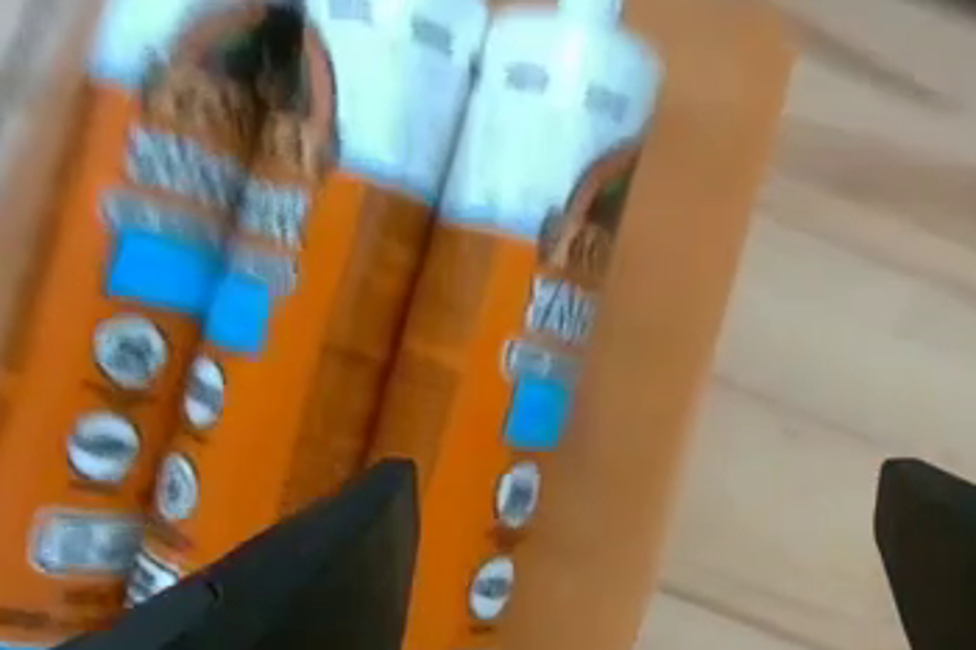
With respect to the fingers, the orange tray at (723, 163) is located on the right.
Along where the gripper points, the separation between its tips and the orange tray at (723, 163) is 7.0 inches.
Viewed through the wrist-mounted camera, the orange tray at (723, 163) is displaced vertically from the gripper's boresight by 0.2 inches up.
